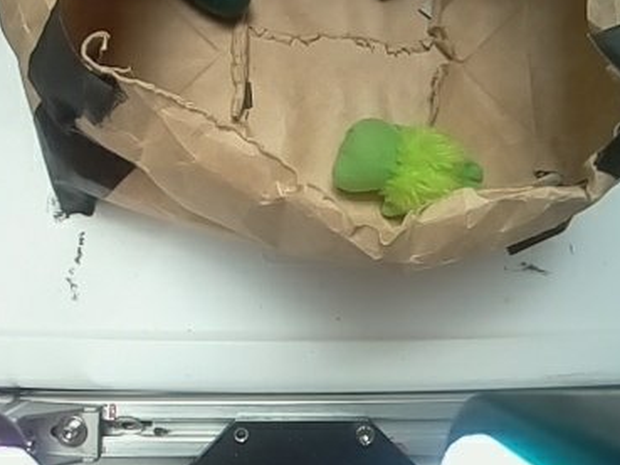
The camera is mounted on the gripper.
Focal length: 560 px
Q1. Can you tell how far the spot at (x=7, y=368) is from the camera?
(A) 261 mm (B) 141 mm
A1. A

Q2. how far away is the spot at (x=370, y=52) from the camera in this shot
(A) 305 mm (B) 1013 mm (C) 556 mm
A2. A

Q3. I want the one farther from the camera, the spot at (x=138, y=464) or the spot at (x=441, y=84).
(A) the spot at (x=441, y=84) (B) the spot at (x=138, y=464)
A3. A

